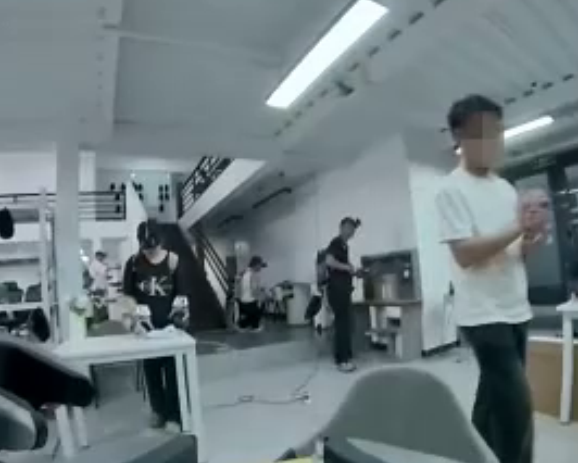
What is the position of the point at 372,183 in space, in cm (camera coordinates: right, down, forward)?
(118.1, -68.5, 464.2)

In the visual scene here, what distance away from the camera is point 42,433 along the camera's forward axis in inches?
5.29

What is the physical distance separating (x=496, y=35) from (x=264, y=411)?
4.12m

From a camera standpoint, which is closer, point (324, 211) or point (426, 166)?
point (426, 166)

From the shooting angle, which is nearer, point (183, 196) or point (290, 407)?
point (290, 407)

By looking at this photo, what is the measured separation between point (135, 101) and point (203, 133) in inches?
38.57

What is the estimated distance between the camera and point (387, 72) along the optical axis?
346.2 cm

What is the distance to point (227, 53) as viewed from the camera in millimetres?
2913

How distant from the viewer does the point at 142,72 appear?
2.93 metres

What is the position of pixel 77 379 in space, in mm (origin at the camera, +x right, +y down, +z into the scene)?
(-148, 101, 187)

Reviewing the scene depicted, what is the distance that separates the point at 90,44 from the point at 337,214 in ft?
12.58

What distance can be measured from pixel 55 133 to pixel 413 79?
4122mm

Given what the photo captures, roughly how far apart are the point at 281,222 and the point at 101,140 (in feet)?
10.31

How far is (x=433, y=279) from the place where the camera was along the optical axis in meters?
4.01

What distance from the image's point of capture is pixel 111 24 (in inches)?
86.03

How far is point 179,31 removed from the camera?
8.272 feet

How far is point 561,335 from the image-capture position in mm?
1937

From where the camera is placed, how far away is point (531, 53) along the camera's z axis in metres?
3.09

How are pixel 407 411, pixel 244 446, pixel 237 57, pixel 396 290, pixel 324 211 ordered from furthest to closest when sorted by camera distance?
pixel 324 211
pixel 396 290
pixel 237 57
pixel 244 446
pixel 407 411

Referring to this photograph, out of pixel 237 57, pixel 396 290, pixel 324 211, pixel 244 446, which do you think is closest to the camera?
pixel 244 446

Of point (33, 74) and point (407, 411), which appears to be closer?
point (407, 411)

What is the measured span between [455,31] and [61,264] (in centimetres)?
453.6

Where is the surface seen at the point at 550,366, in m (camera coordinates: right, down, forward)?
(1.898, 0.892, 1.917)
